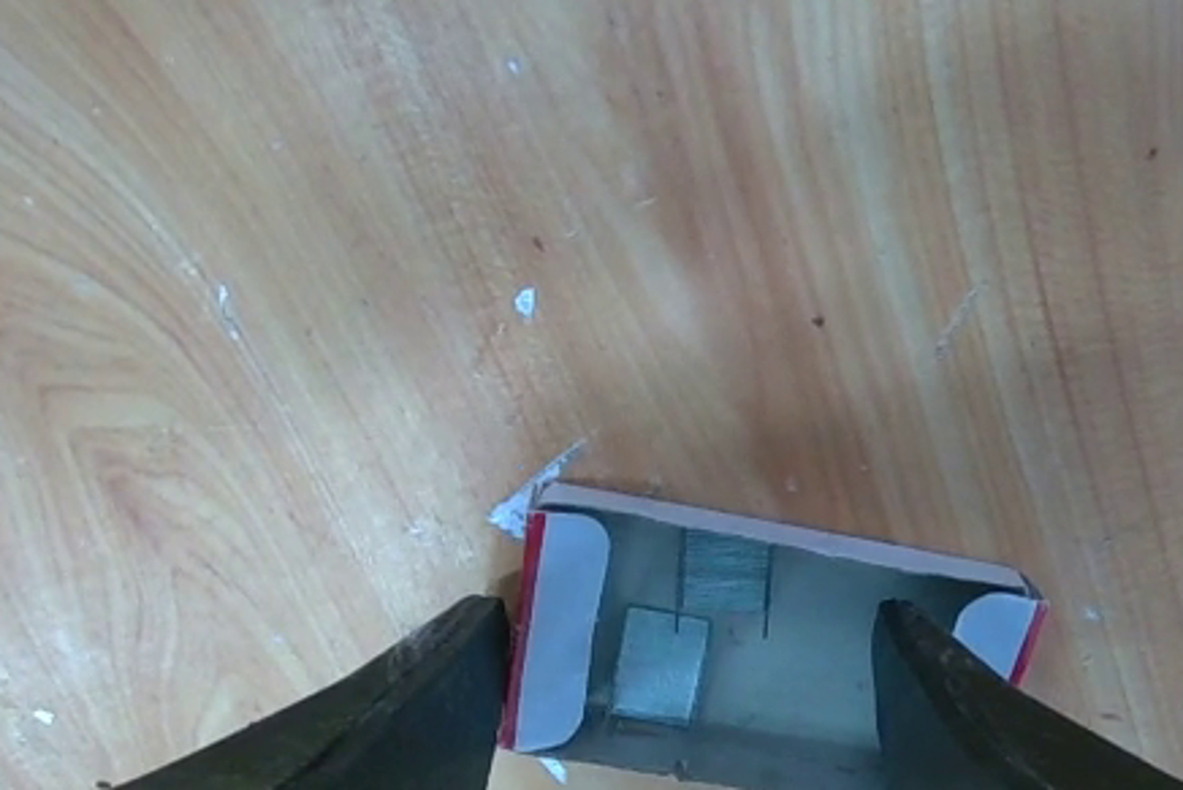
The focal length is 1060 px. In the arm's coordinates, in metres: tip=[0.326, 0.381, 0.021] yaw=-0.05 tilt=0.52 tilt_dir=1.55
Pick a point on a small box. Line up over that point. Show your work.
Small box: pixel (695, 642)
Going straight down, the gripper lands at: (687, 623)
Offset right in the image ≈ 0.001 m
Offset up in the image ≈ -0.003 m
Image right, in the arm's axes = (cos(yaw), sin(yaw)) = (cos(-0.05), sin(-0.05)) = (0.999, -0.050)
Image up, in the arm's axes = (-sin(yaw), cos(yaw)) = (0.050, 0.999)
Move = offset right · image right + offset up · image up = 0.001 · (0.999, -0.050) + (-0.003) · (0.050, 0.999) = (0.001, -0.003) m
Target = tip + move = (0.326, 0.381) + (0.001, -0.003) = (0.327, 0.378) m
Length of the move = √(0.001² + (-0.003)²) = 0.003 m
Lined up already (within 0.02 m)? 0.003 < 0.02, so yes
